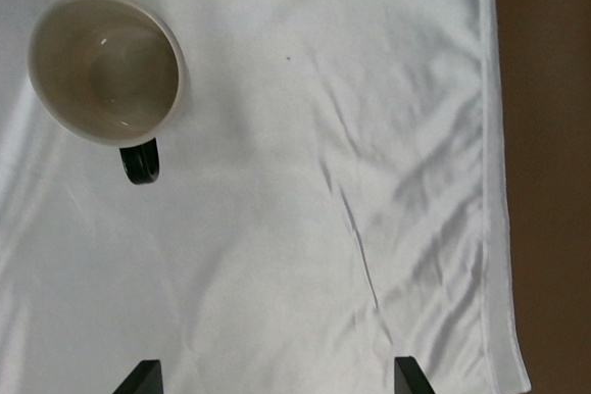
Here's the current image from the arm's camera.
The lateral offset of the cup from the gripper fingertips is 0.148 m to the left.
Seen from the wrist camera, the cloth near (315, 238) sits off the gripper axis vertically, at 0.014 m up.
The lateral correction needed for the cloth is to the right.
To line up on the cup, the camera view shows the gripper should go up.
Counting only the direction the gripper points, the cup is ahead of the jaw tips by 0.173 m.
